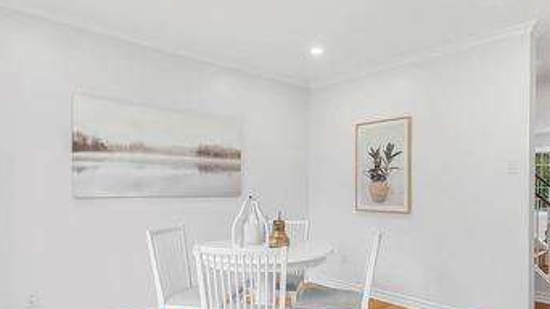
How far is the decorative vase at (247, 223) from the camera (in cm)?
272.1
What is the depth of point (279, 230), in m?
2.668
